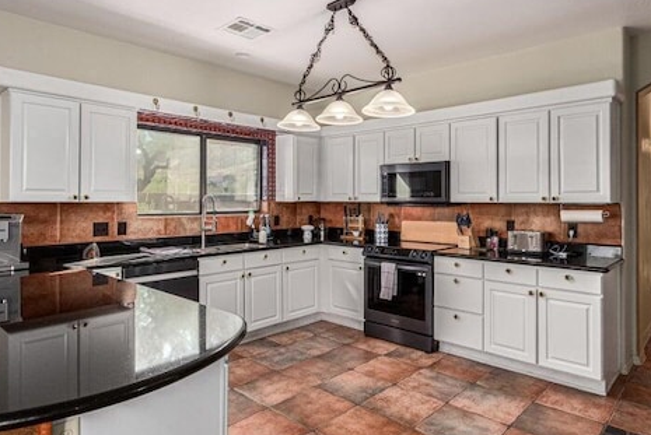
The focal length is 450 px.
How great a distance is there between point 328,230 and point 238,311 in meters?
1.71

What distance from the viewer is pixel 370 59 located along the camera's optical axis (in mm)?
4156

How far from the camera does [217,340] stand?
1459 mm

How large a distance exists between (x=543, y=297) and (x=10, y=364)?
3.18 meters

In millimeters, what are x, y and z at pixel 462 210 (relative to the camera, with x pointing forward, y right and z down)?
(4332, 1348, -74)

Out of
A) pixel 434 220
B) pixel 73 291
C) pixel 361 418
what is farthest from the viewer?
pixel 434 220

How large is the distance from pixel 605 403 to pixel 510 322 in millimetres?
773

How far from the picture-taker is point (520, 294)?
134 inches

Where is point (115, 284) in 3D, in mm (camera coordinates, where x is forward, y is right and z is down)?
(2451, -1112, 351)

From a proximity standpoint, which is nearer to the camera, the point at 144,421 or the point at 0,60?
the point at 144,421

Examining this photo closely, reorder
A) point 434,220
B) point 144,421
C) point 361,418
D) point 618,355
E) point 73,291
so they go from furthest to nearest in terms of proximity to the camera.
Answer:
point 434,220, point 618,355, point 361,418, point 73,291, point 144,421

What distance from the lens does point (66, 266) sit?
3.24 m

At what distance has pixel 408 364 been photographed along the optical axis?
12.1 feet

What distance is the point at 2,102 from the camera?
313 centimetres

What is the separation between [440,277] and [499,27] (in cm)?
209

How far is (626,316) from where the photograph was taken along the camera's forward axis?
3.53 meters

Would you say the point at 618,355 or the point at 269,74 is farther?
the point at 269,74

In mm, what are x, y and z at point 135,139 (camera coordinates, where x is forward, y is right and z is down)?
(3633, -1528, -638)

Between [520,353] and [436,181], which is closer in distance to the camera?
[520,353]

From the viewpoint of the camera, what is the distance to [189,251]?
13.2 ft

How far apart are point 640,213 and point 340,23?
2935mm

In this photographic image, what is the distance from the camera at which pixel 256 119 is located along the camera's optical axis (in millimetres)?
4617

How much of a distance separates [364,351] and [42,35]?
358cm
